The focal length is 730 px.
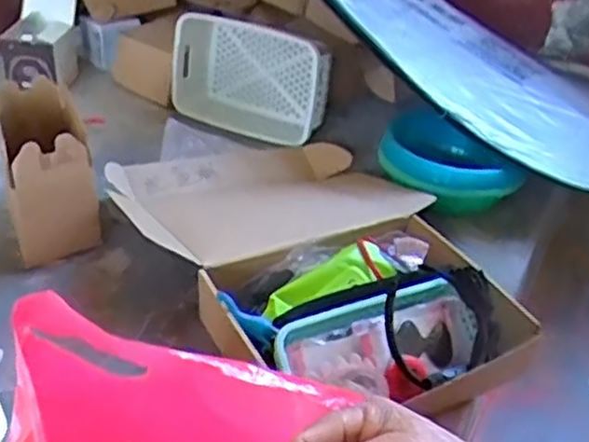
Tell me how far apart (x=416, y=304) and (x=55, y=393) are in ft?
1.420

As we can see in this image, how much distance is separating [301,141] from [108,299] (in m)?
0.543

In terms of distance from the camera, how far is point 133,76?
1.601 meters

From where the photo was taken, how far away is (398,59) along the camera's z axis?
1.258m

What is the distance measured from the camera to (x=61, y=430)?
600 mm

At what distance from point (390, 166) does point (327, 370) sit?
0.540 metres

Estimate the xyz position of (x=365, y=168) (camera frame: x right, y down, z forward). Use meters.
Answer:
(0.145, -0.107, 1.481)

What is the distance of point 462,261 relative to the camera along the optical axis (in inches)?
38.75

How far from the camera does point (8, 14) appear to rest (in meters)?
1.670

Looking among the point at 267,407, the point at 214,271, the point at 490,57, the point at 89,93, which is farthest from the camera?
the point at 89,93

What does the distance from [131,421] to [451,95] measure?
0.850 meters

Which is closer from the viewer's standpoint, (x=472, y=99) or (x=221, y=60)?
(x=472, y=99)

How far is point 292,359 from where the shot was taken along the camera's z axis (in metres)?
0.778

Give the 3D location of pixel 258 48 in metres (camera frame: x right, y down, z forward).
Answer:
(-0.073, -0.354, 1.495)

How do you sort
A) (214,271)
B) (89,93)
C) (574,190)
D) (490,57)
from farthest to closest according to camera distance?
(89,93), (490,57), (574,190), (214,271)

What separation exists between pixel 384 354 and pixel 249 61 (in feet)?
2.860

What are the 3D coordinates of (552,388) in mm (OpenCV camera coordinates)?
(432, 280, 1210)

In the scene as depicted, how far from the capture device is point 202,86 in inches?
59.92

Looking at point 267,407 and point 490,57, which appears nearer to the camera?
point 267,407

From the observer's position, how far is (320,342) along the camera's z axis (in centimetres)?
79.9

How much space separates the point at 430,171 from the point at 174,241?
427 mm

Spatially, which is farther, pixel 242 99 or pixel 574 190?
pixel 242 99

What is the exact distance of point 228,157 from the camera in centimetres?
129.7
